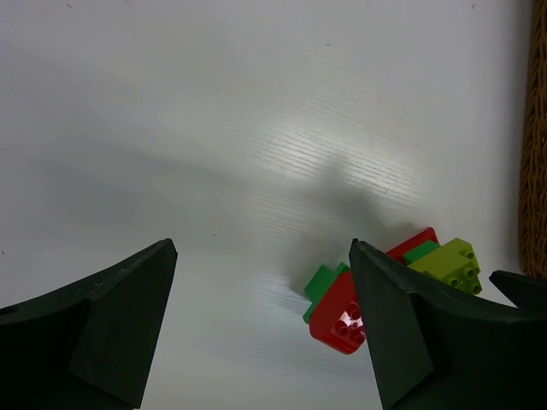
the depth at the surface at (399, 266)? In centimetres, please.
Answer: 10.9
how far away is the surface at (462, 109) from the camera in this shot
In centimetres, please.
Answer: 32.4
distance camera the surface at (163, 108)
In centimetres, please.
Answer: 27.5
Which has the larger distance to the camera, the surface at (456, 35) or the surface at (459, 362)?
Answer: surface at (456, 35)
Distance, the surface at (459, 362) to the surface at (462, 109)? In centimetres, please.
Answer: 32.3
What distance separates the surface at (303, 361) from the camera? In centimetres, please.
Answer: 34.6
